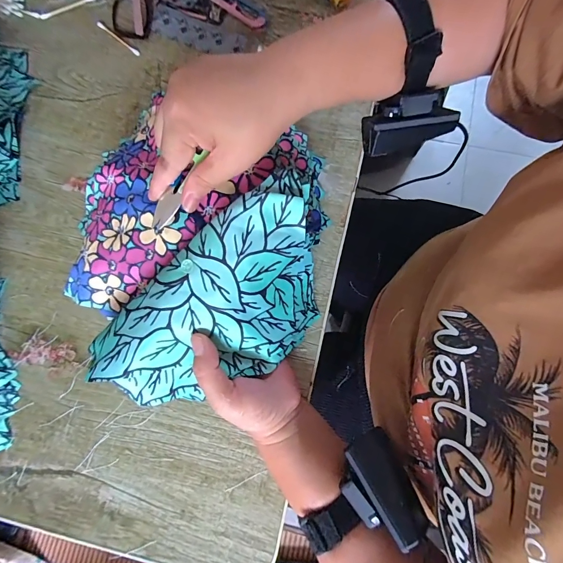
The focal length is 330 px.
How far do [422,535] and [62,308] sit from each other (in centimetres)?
36.3

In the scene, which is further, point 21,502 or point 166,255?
point 21,502

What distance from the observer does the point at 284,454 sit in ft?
0.847

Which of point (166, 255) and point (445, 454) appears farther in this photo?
point (166, 255)

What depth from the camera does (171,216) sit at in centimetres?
26.0

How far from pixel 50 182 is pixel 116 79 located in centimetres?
14.3

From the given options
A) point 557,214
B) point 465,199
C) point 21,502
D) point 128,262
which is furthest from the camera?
point 465,199

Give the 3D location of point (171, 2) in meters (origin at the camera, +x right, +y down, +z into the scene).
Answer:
(-0.133, -0.340, 0.401)

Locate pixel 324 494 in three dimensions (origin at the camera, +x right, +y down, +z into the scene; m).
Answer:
(0.032, 0.157, 0.244)

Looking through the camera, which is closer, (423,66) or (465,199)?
(423,66)

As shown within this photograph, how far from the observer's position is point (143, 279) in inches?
10.68

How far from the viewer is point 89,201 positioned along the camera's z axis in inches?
11.65

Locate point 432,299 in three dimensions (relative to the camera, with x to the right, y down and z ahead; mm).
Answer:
(121, 14, 263)

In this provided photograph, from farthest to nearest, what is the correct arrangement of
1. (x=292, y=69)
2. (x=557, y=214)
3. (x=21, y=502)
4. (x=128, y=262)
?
(x=21, y=502), (x=128, y=262), (x=292, y=69), (x=557, y=214)

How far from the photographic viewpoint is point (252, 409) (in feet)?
0.811

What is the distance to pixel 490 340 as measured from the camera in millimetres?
199

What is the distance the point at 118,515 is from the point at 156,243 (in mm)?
246

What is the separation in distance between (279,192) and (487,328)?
163 millimetres

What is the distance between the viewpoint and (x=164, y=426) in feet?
1.013

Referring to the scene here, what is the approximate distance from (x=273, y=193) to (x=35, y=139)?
0.316 meters

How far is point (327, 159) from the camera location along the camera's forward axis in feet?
1.184

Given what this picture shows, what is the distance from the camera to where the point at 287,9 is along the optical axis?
399 mm

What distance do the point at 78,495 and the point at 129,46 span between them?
480 millimetres
